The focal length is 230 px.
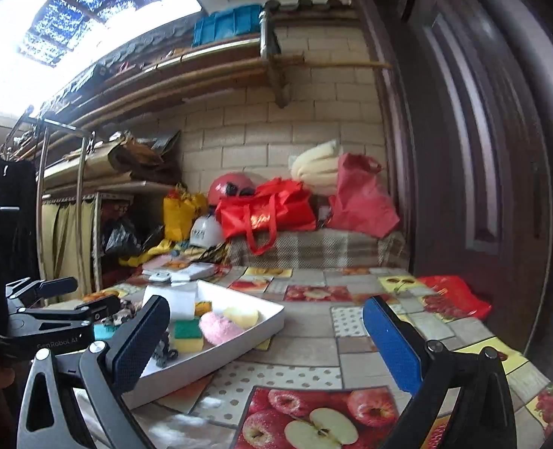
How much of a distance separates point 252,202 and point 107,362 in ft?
2.997

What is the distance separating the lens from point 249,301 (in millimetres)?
409

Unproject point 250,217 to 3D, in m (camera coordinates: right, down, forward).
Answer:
(-0.104, -0.029, 0.923)

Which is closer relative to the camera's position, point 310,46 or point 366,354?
point 366,354

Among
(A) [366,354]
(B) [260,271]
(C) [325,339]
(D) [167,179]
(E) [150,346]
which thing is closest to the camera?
(E) [150,346]

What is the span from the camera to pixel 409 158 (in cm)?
84.1

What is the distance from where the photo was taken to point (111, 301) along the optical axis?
0.160 m

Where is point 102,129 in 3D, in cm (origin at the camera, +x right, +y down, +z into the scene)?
(-144.6, -81.5, 141.9)

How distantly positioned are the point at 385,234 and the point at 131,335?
2.771 feet

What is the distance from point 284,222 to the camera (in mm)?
897

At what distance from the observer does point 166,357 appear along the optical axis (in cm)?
24.7

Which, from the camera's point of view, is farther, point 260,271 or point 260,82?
point 260,82

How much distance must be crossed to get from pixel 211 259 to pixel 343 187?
0.642 meters

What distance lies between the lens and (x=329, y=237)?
0.875 m

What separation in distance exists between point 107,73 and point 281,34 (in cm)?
116.5

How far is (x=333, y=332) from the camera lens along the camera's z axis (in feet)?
1.188

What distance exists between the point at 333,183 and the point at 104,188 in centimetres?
111.0

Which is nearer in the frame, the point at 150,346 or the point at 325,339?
the point at 150,346

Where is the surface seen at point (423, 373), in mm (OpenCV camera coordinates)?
(50, 50, 54)

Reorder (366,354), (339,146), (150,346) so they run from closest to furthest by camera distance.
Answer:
(150,346)
(366,354)
(339,146)

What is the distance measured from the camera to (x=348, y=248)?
2.775 feet

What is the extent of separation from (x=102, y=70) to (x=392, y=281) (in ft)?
5.495

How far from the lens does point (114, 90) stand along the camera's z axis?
92.7cm
